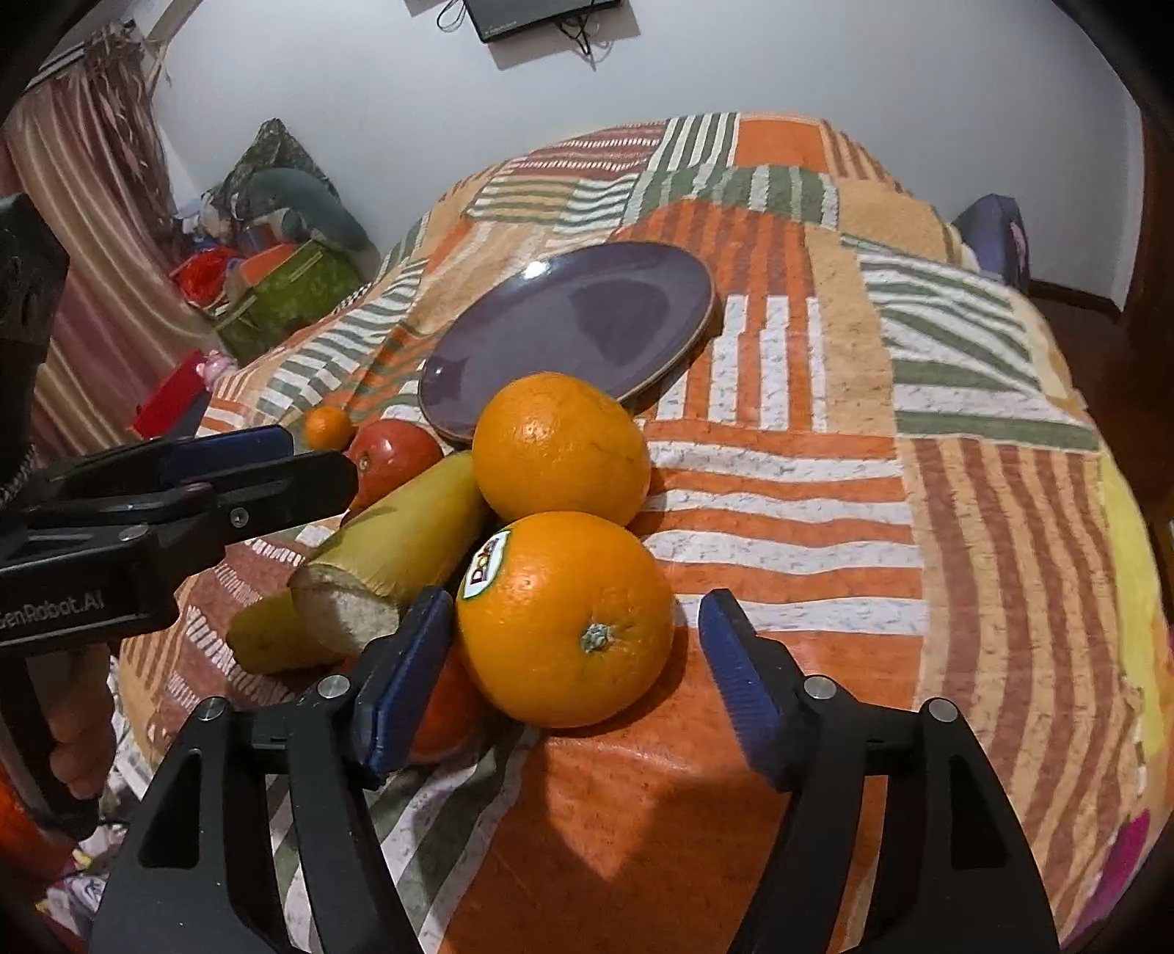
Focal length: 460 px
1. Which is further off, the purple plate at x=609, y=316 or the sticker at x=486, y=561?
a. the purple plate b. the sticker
a.
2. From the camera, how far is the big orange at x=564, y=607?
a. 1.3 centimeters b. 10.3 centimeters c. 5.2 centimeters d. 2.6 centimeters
b.
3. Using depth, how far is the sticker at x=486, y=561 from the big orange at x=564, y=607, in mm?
23 millimeters
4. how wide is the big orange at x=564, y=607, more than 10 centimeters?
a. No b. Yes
a.
